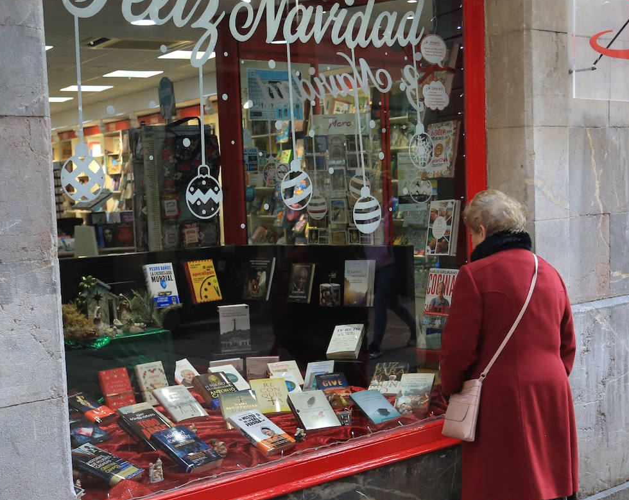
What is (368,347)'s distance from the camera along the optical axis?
4777 millimetres

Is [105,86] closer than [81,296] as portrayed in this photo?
Yes

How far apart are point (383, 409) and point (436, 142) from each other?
4.92ft

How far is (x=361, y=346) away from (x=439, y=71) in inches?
62.4

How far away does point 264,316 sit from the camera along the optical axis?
4698 millimetres

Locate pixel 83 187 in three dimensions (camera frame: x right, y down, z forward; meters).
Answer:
(-1.00, -0.27, 3.65)

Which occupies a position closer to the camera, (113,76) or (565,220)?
(113,76)

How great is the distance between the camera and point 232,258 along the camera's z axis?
4.53 meters

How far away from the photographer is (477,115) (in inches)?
180

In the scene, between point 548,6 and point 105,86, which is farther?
point 548,6

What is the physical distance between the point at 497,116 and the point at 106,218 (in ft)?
6.95

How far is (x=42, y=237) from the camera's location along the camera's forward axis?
272cm

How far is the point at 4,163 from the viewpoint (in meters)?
2.64

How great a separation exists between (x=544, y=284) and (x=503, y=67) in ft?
4.78

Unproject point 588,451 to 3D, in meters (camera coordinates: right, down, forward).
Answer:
(1.53, 1.12, 4.66)

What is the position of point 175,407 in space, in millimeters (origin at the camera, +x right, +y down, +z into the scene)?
(-676, 765, 4068)

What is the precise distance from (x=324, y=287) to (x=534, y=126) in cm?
144

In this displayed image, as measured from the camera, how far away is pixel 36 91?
8.90 ft

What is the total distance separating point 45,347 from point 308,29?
2.25m

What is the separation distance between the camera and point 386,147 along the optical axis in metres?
4.64

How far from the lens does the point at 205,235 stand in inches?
169
